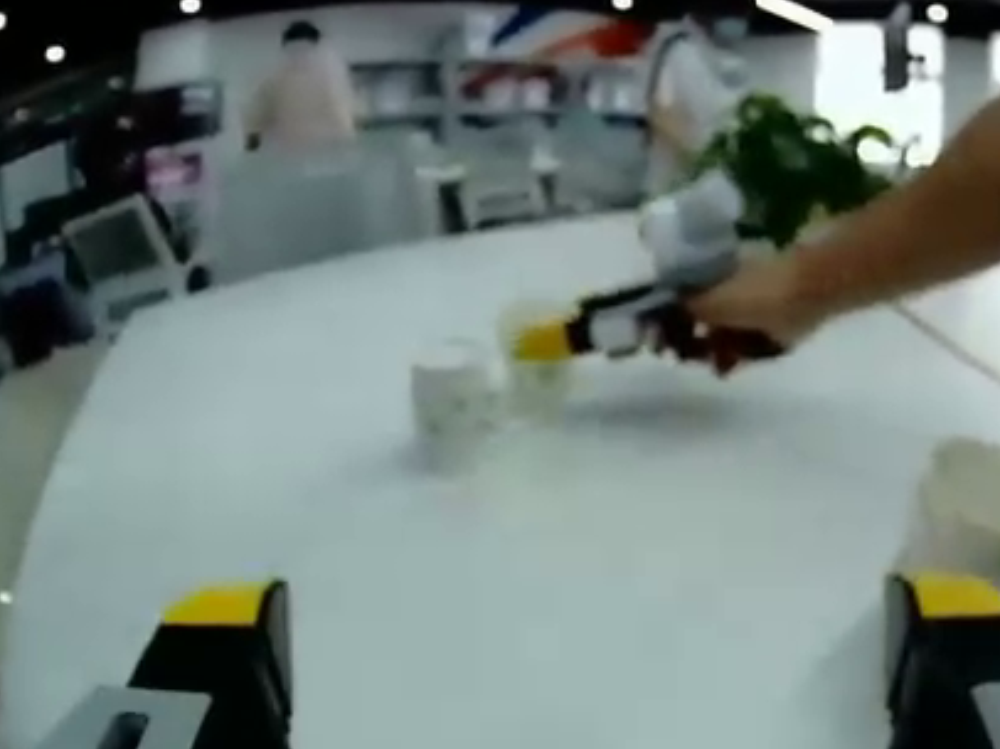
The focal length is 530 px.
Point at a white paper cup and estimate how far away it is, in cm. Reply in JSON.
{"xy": [451, 375], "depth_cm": 34.0}
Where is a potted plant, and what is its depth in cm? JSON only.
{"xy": [796, 171], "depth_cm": 67.7}
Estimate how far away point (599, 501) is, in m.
0.34
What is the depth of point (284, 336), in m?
0.62
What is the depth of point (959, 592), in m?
0.08
